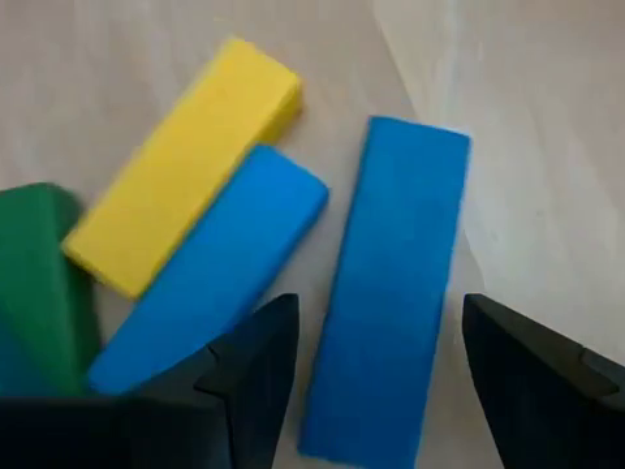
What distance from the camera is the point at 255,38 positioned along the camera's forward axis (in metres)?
0.14

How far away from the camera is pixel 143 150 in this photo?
116 millimetres

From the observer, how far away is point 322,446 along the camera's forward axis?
4.02 inches

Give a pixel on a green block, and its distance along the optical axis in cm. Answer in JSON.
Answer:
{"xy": [27, 279], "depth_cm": 11.1}

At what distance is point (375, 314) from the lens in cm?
10.6

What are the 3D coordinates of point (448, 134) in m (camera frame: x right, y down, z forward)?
(0.037, -0.027, 0.113)

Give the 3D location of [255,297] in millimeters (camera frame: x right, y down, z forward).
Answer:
(-14, 16, 109)

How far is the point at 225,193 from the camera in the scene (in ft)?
0.37

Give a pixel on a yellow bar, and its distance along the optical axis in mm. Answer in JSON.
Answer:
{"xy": [184, 162], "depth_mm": 115}

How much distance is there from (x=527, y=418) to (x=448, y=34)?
11.6 cm

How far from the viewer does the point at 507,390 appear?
80 millimetres

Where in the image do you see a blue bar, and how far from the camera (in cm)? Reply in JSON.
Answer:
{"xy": [391, 262], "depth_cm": 10.8}

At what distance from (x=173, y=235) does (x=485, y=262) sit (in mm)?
87

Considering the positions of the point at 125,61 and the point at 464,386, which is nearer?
the point at 464,386

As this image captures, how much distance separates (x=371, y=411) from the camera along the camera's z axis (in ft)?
0.34

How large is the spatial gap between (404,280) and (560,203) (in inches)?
2.25

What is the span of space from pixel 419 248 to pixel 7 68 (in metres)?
0.14

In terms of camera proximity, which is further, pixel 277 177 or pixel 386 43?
pixel 386 43

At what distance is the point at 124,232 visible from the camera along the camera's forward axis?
0.367 feet
